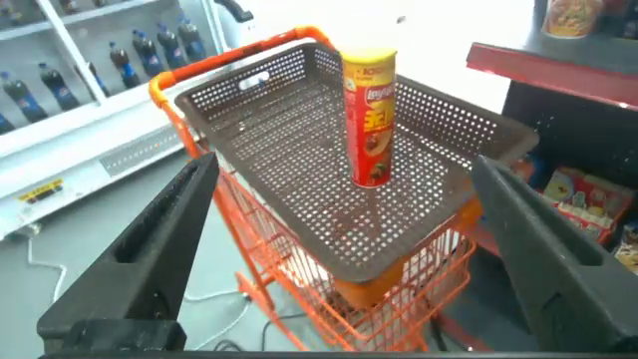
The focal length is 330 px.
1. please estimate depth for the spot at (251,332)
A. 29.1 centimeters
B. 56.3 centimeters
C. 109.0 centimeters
C
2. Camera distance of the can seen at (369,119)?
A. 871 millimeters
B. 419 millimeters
B
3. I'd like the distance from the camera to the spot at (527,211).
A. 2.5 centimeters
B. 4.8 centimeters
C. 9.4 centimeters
C
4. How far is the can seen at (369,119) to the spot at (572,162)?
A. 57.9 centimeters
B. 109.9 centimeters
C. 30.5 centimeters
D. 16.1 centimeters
A
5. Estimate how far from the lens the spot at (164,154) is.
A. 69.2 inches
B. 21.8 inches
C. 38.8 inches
A
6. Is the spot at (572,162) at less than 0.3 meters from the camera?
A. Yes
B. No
B
